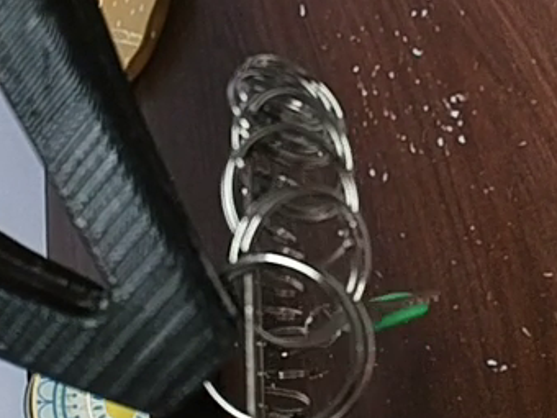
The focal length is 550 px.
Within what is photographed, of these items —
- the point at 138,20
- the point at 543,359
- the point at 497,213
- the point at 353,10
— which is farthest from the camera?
the point at 138,20

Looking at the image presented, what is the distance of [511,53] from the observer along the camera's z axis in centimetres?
25.8

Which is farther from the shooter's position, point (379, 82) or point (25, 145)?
point (25, 145)

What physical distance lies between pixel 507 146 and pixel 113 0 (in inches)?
20.73

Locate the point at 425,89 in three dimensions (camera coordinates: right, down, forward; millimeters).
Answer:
(82, -66, 296)

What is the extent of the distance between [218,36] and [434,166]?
249 mm

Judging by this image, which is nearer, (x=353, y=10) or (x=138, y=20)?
(x=353, y=10)

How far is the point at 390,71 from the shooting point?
0.32m

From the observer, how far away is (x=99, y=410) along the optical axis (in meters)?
0.43

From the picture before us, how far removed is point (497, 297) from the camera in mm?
253

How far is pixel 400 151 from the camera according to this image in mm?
305

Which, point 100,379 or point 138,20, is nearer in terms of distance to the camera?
point 100,379

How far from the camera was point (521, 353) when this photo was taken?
0.786ft

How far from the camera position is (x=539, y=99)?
0.25 meters

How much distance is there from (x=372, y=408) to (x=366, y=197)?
0.403 ft

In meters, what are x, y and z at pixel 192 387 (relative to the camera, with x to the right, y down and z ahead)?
(-0.010, 0.021, 0.063)

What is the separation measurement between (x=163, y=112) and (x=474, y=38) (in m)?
0.32

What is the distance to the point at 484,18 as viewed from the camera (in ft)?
0.89

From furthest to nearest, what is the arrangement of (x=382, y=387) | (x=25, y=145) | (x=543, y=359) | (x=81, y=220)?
(x=25, y=145), (x=382, y=387), (x=543, y=359), (x=81, y=220)

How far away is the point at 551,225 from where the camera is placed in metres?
0.24

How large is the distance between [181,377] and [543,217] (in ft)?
0.73

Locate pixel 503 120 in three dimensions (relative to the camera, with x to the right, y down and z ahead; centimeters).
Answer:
(11.3, -4.4, 25.9)
